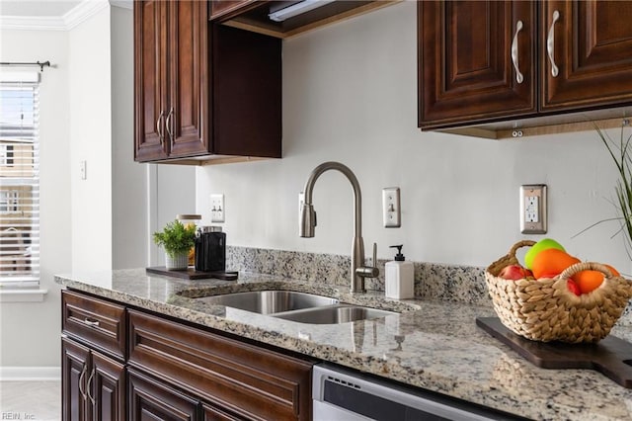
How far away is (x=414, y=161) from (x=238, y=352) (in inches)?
34.1

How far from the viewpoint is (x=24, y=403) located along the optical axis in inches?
143

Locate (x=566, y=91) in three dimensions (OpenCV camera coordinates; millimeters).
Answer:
(518, -246, 1208)

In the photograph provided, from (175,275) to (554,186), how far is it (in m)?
1.48

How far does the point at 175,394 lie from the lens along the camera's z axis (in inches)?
69.1

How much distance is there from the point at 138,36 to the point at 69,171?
1.88m

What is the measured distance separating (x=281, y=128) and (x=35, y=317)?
8.82 ft

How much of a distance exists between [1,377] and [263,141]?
117 inches

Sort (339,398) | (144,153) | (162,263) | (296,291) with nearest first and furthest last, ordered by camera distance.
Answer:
1. (339,398)
2. (296,291)
3. (144,153)
4. (162,263)

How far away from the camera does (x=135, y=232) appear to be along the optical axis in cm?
374

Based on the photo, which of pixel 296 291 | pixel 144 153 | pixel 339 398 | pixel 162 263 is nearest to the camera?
pixel 339 398

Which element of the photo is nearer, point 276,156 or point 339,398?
point 339,398

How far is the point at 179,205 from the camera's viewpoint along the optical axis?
3895 millimetres

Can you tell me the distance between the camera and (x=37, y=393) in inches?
150

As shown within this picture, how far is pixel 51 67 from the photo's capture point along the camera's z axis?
4.12 meters

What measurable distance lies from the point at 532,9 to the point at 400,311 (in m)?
0.92

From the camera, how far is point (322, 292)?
208cm

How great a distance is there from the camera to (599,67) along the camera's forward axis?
115 cm

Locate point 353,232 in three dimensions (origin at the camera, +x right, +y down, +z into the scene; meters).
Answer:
(0.14, 0.08, 2.16)

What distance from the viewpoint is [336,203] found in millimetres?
2225

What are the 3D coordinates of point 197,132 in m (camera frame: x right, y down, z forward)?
(-0.46, -0.30, 2.29)

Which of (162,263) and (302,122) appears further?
(162,263)
